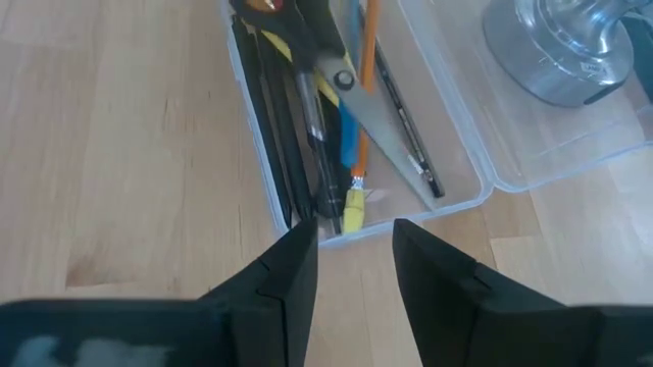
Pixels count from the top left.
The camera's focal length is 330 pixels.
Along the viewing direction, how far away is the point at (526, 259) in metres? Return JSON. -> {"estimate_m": 0.222}
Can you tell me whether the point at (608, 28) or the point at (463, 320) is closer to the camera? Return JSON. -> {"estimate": "point at (463, 320)"}
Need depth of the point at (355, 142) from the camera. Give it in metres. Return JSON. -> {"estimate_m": 0.190}
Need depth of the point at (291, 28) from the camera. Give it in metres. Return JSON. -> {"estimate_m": 0.190}
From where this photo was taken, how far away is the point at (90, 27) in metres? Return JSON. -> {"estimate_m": 0.204}
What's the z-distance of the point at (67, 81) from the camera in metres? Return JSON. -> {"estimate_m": 0.187}
